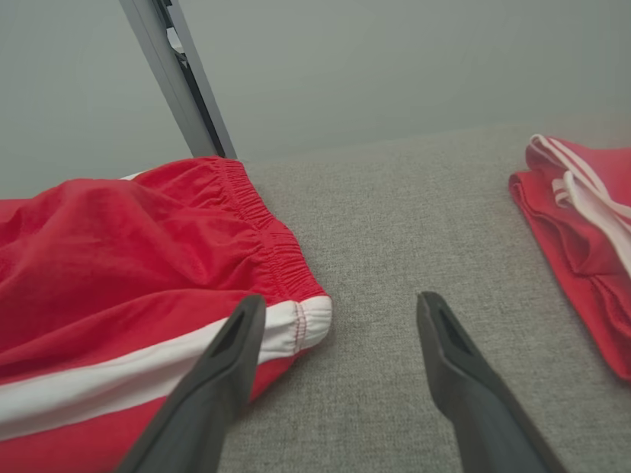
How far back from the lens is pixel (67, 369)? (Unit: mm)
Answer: ~136 mm.
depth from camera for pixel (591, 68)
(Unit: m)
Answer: ~0.496 m.
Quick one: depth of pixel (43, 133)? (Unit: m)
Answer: ~0.632 m.
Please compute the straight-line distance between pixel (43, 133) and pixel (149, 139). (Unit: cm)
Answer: ~17.3 cm.
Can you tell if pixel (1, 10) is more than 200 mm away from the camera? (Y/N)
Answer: Y.
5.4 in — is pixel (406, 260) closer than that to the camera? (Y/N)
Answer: N.
